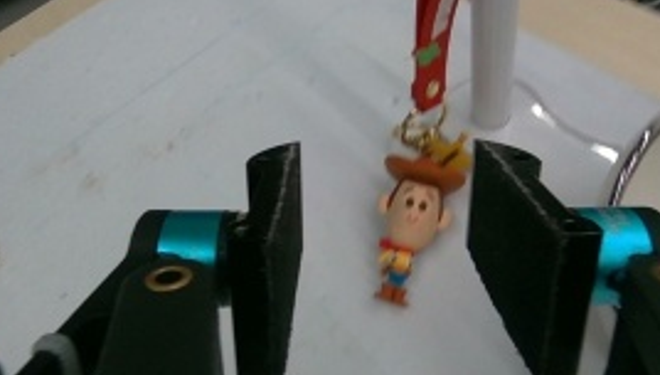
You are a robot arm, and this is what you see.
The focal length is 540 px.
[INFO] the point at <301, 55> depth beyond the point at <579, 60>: 2 inches.
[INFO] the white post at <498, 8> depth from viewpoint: 9 inches.
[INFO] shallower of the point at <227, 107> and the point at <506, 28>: The point at <506, 28>.
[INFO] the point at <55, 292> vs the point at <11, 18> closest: The point at <55, 292>.
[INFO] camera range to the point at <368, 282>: 10 inches.
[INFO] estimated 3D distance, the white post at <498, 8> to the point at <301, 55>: 6 inches.
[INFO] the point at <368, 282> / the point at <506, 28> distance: 5 inches.
